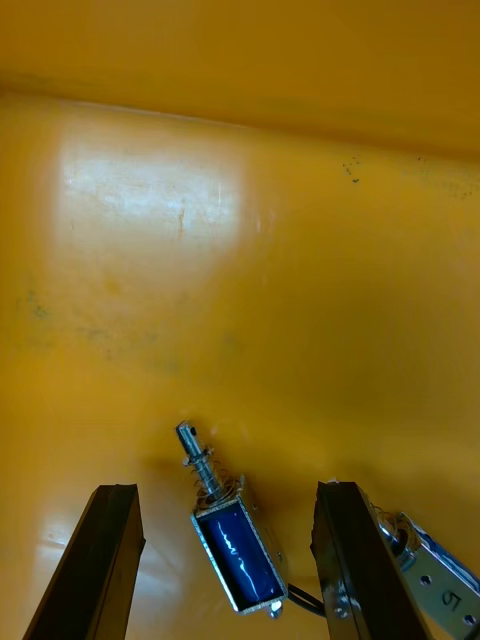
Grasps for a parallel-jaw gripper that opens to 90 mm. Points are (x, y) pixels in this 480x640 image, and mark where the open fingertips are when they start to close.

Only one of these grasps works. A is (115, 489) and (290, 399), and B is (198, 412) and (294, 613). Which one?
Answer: B

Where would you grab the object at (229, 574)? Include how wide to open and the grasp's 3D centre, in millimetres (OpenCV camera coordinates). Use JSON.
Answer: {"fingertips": [[173, 535], [291, 484]], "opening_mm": 39, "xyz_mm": [0, 59, 115]}

